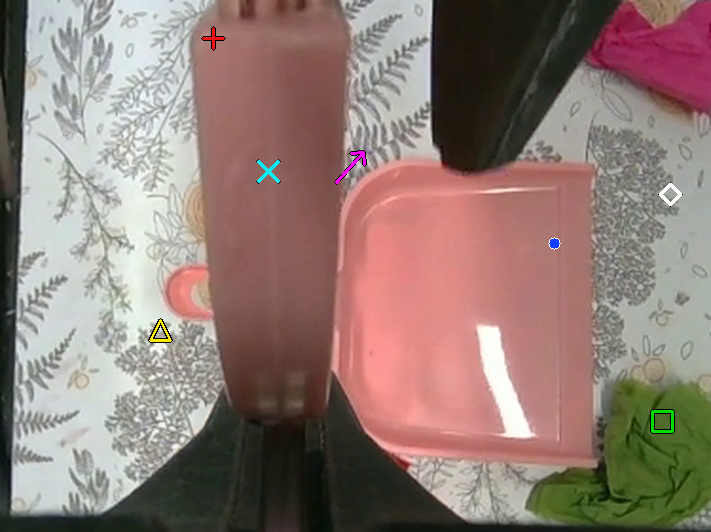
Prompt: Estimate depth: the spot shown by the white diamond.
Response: About 0.377m.

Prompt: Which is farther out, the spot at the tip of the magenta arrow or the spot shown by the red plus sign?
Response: The spot at the tip of the magenta arrow.

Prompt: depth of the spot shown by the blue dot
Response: About 0.375m.

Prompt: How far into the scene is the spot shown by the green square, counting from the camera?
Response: About 0.347m.

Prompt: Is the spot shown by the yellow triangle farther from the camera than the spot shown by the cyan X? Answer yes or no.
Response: Yes.

